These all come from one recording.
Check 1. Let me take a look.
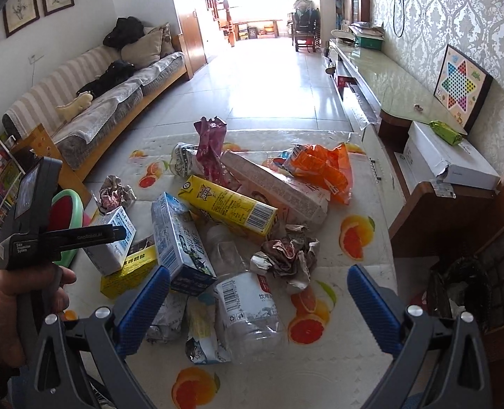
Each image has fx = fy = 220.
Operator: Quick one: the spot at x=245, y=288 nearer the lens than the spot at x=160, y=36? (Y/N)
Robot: Y
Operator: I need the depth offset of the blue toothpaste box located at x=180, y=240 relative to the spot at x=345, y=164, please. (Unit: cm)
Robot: -10.9 centimeters
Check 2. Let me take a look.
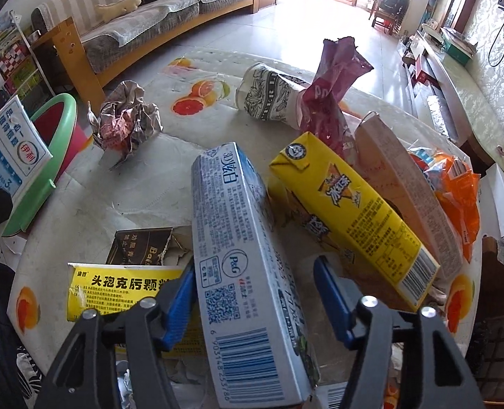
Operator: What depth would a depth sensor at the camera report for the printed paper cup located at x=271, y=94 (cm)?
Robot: 19.6 centimeters
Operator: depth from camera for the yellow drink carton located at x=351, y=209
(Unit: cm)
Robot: 10.9 centimeters
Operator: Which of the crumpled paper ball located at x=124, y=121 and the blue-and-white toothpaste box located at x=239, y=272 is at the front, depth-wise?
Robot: The blue-and-white toothpaste box
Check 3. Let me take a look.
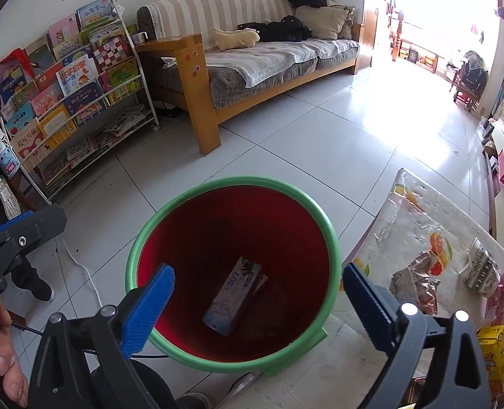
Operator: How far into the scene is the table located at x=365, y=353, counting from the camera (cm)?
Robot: 17.0 centimeters
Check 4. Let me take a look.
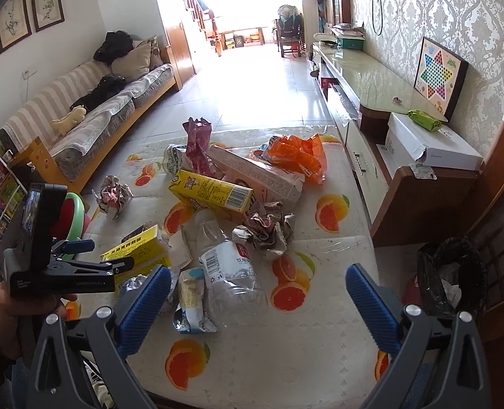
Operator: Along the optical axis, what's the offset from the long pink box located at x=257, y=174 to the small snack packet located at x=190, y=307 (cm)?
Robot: -9.8 centimeters
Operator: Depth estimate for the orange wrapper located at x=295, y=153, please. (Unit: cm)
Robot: 32.9 centimeters
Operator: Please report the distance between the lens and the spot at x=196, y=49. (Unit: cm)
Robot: 249.2 centimeters
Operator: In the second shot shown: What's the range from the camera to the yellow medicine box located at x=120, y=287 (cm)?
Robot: 10.3 centimeters
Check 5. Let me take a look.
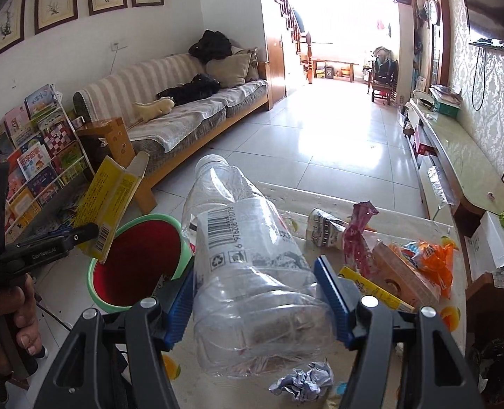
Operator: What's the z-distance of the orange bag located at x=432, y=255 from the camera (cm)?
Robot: 25.4 centimeters
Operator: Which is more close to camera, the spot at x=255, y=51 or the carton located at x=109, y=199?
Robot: The carton located at x=109, y=199
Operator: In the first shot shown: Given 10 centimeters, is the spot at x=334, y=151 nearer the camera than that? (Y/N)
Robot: N
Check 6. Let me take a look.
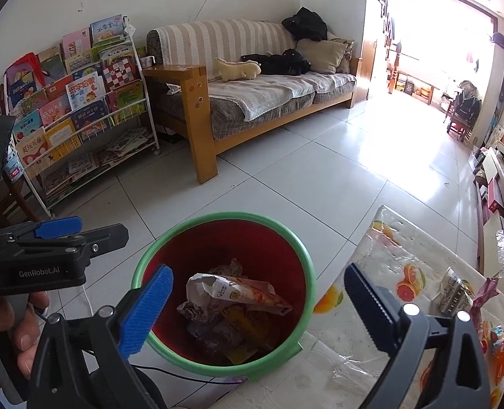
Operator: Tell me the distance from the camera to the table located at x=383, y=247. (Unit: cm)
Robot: 31.8 centimeters
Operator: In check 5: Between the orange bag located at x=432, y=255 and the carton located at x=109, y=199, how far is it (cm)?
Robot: 47.3 centimeters
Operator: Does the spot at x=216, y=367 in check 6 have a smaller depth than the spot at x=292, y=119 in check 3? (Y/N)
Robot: Y
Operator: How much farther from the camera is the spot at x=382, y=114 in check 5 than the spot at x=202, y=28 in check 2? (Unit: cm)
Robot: 83.2 centimeters
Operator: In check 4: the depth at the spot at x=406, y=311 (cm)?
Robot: 5.9 centimeters
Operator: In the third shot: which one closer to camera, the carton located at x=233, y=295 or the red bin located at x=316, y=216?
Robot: The red bin
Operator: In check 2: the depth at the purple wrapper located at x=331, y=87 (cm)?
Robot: 15.3 centimeters
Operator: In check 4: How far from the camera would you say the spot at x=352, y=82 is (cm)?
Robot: 75.8 centimeters
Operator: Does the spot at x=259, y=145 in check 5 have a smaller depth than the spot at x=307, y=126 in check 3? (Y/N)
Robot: N
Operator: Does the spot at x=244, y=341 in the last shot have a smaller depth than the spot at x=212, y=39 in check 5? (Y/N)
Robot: Y
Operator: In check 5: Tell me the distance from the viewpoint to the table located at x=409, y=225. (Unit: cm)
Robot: 38.4 centimeters
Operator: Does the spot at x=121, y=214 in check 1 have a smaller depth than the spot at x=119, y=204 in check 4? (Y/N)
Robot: Y
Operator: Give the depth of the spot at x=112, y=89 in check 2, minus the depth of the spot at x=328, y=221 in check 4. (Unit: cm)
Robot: 65.5 centimeters
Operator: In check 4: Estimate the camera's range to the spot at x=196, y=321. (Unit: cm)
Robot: 20.3 centimeters
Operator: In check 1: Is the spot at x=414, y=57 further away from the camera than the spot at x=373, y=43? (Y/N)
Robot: N
